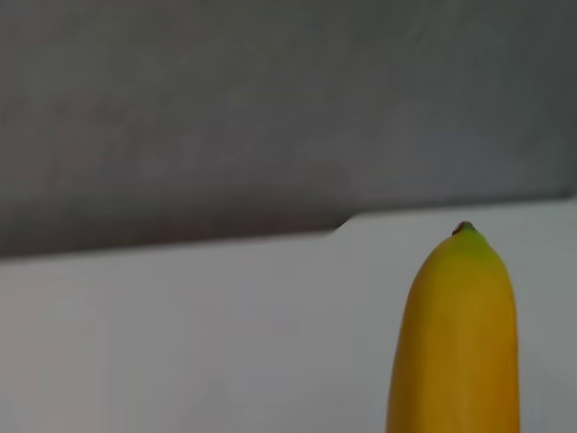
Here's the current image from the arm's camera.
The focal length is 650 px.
Q1. Along the optical axis, what's the offset from point [452, 139] to point [546, 181]? Tell me briefly.
A1. I'd say 9.2 centimetres.

Q2. Check the photo: how much farther is point [455, 195] than point [16, 164]? Tell me briefly.
A2. It's 19.6 centimetres farther away.

Q3. Estimate depth: point [574, 287]. Tell me briefly.
A3. Looks like 55.2 centimetres.

Q4. Measure the straight-line distance from point [39, 305] to point [546, 181]. Tell me briefly.
A4. About 52.6 centimetres apart.

Q5. Where along the depth axis is point [226, 383], counting from the camera? Tell me briefly.
A5. Maybe 39.7 centimetres.

Q6. Need depth of point [39, 305] from the camera. Tell me briefly.
A6. Depth: 41.5 centimetres.

